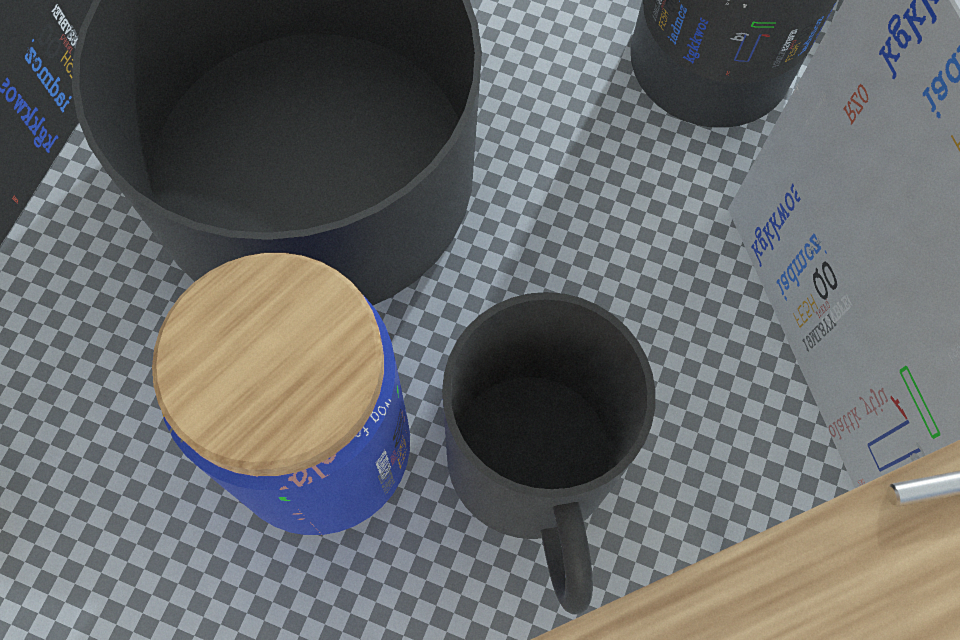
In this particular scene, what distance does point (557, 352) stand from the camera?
41.5 centimetres

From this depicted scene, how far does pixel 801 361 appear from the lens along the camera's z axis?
456mm

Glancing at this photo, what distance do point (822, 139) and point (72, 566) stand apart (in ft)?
1.187

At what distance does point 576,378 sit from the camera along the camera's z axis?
43.4cm

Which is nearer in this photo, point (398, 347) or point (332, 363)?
point (332, 363)

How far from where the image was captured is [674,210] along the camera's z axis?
48.9cm

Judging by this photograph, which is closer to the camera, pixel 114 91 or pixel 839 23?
pixel 839 23

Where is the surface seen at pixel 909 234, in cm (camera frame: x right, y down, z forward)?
(15.1, -3.0, 34.2)

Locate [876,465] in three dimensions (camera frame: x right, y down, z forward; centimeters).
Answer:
(16.9, 6.2, 41.4)

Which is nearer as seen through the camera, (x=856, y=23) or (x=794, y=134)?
(x=856, y=23)

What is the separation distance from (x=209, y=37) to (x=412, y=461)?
0.238 m

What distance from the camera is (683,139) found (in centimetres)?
50.4

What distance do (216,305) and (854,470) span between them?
0.288 m

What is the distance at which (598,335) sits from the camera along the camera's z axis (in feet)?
1.236

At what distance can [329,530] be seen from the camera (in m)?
0.416

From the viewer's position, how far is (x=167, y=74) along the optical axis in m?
0.483

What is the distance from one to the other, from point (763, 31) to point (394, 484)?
0.258m
